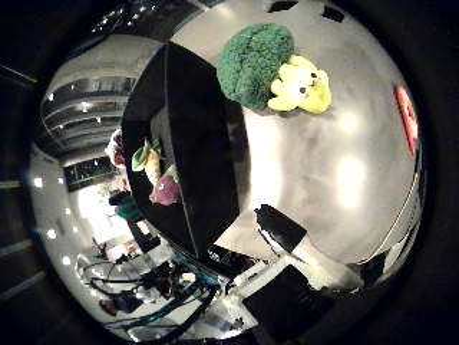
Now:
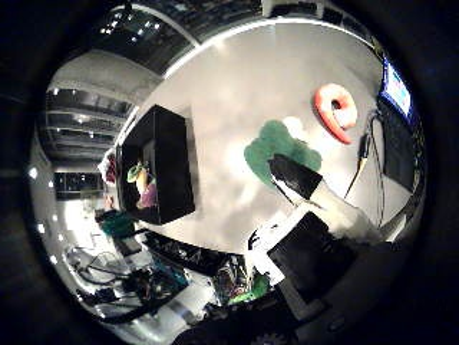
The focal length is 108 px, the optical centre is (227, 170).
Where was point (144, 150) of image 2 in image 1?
[151, 125]
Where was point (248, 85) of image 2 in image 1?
out of view
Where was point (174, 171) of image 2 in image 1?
[211, 161]
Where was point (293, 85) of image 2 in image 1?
out of view
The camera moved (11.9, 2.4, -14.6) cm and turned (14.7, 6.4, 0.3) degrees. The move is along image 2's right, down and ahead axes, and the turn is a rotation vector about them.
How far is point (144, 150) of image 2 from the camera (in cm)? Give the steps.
Match in image 1: (151, 125)
Lens distortion: too large to triangulate
Depth by eye ≈ 54.3 cm
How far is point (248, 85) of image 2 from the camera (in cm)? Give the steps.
Match in image 1: out of view, so can't triangulate
Depth by eye ≈ 28.5 cm
